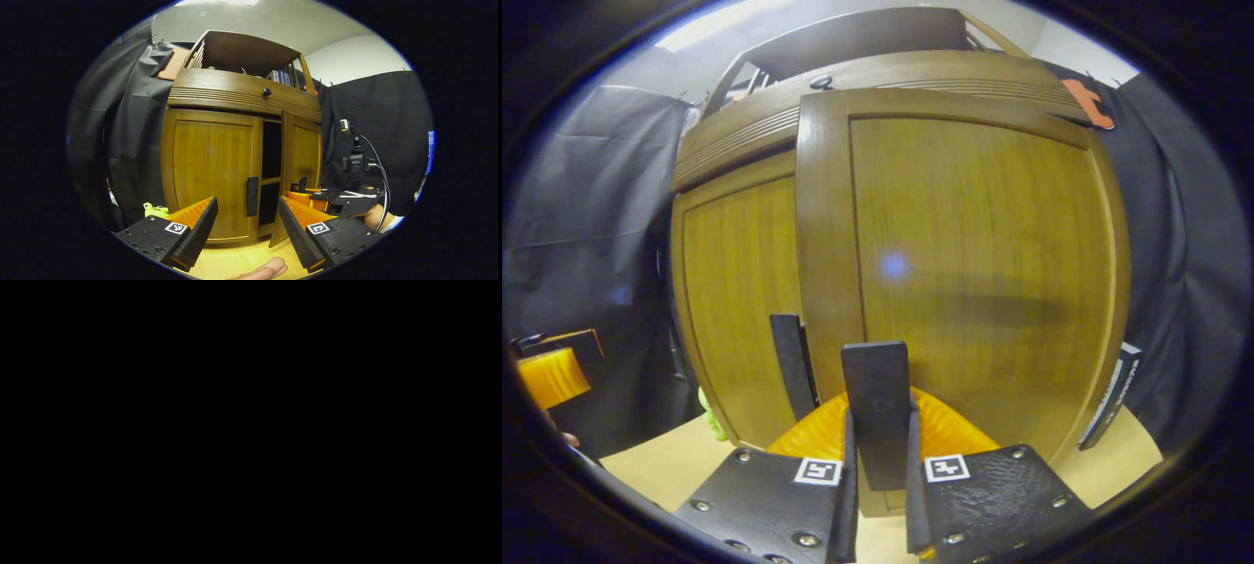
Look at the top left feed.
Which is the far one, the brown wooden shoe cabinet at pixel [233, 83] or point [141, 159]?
point [141, 159]
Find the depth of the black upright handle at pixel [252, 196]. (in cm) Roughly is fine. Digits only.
29
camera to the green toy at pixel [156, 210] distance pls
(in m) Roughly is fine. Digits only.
0.30
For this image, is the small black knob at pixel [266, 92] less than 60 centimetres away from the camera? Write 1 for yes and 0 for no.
1
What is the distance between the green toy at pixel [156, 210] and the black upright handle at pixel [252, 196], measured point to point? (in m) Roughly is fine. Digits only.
0.38
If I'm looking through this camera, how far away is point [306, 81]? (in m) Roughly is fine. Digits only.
0.49
